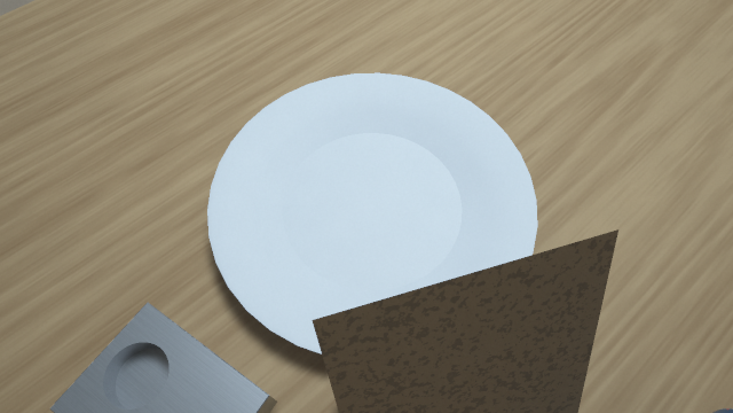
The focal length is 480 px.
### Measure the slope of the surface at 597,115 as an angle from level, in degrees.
0

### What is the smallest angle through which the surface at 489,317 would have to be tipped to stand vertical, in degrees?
27

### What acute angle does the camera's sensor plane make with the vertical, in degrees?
61

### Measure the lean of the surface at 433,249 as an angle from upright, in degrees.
90

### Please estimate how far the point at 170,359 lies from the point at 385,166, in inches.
7.5

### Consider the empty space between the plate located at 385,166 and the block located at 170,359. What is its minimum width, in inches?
1.1

